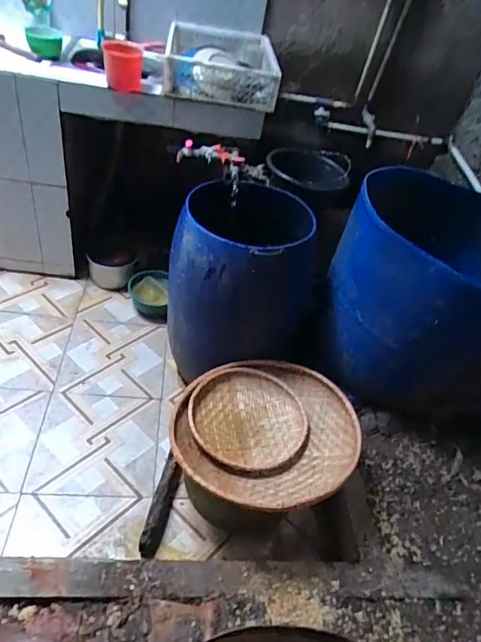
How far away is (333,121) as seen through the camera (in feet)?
7.155

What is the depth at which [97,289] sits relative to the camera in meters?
2.141

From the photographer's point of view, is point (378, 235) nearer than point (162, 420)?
Yes

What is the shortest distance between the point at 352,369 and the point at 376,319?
243mm

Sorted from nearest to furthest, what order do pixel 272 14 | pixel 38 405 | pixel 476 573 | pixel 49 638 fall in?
pixel 49 638, pixel 476 573, pixel 38 405, pixel 272 14

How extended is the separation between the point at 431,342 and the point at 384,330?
0.142m

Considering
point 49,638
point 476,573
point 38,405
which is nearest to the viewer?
point 49,638

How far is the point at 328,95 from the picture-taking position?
2189mm

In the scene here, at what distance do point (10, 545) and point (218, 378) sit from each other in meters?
0.768

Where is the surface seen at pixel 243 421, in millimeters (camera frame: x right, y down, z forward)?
(10, 325, 1503)

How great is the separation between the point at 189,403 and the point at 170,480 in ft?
0.904

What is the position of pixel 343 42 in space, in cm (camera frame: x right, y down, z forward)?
(44.2, -119.9, 198.9)

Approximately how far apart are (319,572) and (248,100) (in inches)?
61.94

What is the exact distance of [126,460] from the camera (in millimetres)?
1605

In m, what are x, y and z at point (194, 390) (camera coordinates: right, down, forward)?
(-0.145, 0.218, 1.444)

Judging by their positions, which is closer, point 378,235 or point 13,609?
point 13,609

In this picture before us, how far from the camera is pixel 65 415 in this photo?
5.517 ft

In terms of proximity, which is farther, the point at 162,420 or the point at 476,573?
the point at 162,420

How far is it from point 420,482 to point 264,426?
54.6 cm

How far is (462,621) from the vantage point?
123.0 centimetres

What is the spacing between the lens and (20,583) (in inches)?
44.38

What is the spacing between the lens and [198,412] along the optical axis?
1.423 metres

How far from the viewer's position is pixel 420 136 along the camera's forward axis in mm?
2220
